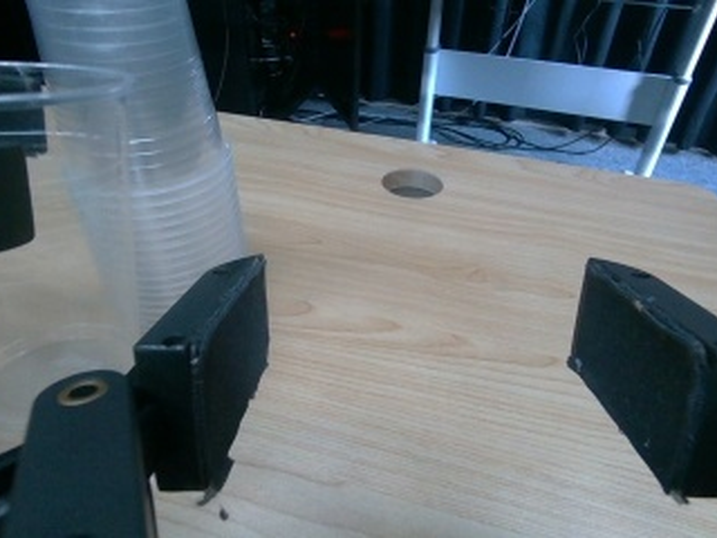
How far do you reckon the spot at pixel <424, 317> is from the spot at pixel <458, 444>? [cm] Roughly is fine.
8

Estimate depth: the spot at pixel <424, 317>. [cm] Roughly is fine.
27

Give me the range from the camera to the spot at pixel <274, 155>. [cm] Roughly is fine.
43

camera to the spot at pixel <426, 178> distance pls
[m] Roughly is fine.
0.42

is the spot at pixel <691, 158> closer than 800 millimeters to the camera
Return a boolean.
false

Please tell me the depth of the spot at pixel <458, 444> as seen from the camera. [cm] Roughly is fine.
21

